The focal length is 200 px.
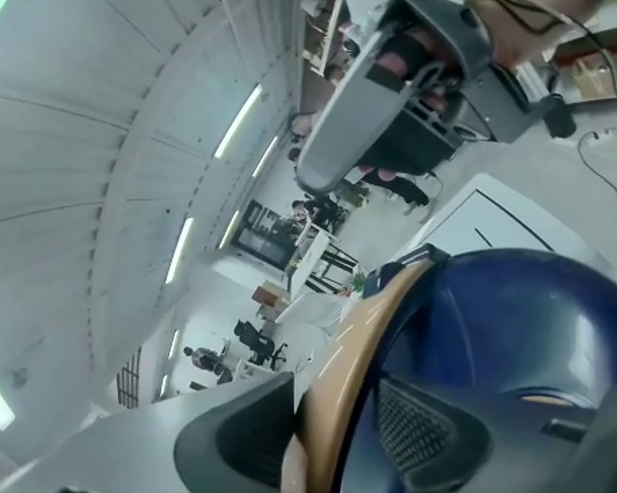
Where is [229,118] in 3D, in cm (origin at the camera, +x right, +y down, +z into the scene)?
(-134.0, -217.0, 316.6)

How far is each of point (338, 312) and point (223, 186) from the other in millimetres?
4349

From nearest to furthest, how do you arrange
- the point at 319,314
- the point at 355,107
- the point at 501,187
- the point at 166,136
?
the point at 355,107
the point at 501,187
the point at 319,314
the point at 166,136

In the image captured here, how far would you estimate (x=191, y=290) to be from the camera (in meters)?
4.634

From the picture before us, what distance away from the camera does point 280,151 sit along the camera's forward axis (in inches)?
208.60

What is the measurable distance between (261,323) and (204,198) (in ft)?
10.225

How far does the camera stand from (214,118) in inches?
109.62

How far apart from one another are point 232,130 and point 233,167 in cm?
190.0

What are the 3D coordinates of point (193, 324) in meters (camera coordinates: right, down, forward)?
(-2.926, 1.858, 4.585)

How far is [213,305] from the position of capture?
4.659 meters

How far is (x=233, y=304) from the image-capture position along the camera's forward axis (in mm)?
4718

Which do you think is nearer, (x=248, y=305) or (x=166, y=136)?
(x=166, y=136)

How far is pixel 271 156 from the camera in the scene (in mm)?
5274

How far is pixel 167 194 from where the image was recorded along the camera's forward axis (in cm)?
273.5

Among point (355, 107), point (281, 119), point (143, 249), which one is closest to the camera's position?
point (355, 107)

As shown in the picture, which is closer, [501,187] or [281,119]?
[501,187]

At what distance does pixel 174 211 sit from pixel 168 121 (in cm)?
158.8

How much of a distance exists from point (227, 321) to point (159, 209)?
3084mm

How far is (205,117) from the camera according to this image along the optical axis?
2.544m

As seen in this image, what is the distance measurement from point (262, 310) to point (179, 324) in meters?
2.179

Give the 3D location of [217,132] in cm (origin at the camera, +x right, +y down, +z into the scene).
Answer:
(-149.1, -188.6, 309.3)

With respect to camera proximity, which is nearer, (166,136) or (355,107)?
(355,107)

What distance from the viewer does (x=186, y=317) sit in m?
4.582
